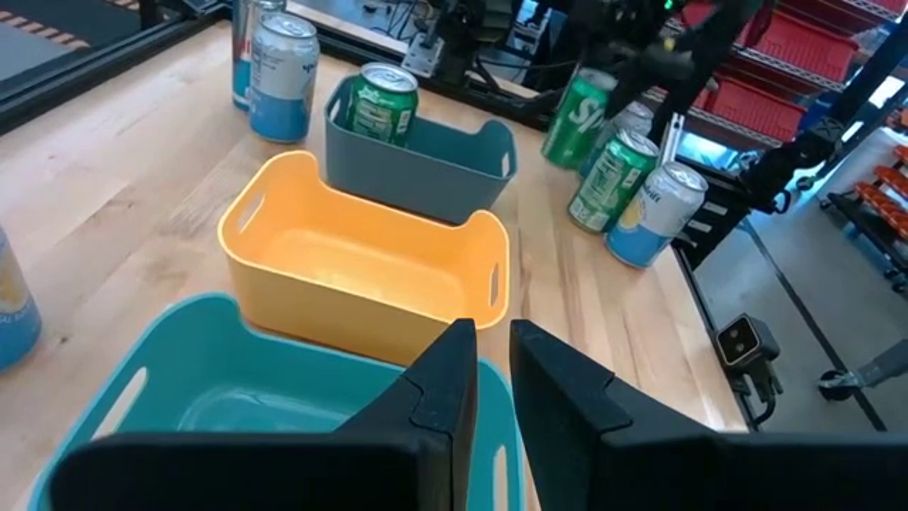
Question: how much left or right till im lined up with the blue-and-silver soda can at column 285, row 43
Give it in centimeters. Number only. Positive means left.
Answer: 18.1

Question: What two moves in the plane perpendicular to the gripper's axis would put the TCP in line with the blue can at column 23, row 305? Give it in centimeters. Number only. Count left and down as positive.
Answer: 26.2, 6.0

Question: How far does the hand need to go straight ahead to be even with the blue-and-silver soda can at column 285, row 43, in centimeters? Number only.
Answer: 39.8

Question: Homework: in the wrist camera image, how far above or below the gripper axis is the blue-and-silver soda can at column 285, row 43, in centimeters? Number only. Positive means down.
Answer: -10.2

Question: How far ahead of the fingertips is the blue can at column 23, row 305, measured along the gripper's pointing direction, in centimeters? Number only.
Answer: 14.1

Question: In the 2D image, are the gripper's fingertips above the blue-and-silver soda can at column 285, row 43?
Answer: no

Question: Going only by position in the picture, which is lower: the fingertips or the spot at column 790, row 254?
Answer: the fingertips

